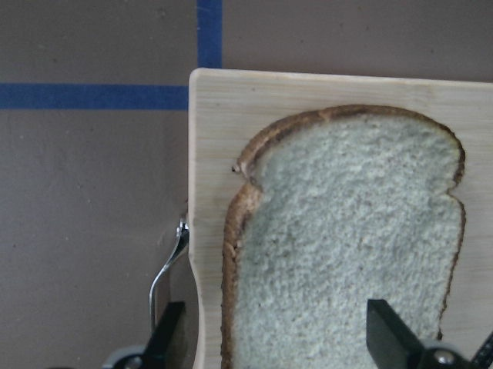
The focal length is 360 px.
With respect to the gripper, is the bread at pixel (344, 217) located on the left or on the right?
right
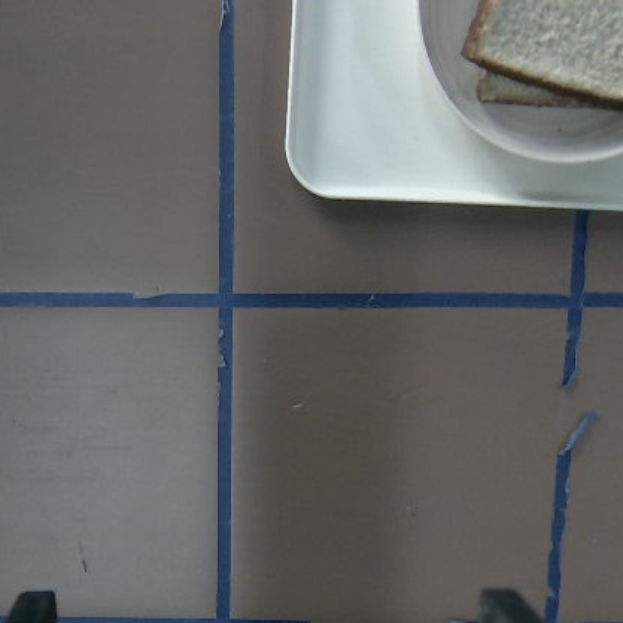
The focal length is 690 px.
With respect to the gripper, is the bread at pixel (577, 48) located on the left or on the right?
right
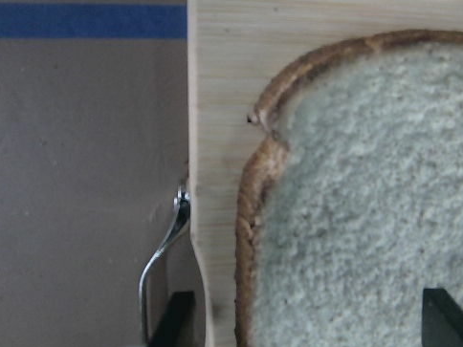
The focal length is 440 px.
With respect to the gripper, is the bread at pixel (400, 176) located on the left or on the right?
right
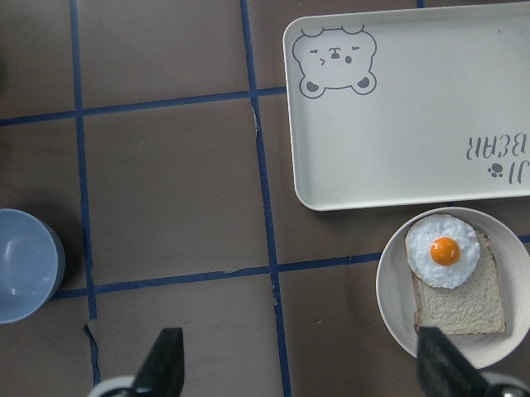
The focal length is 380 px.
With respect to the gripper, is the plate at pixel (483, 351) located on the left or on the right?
right
